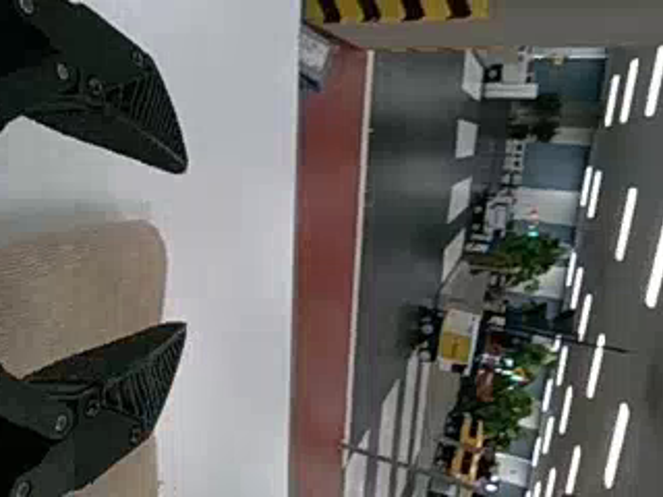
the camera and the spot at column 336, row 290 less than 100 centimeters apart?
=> No
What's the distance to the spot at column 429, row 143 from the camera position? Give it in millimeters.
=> About 4841 millimeters
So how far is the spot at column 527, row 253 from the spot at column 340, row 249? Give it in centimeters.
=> About 679.6 centimeters
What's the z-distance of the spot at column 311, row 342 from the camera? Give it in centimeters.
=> About 285.6 centimeters
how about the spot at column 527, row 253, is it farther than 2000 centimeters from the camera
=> No
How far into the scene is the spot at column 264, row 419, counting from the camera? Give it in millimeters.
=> About 538 millimeters
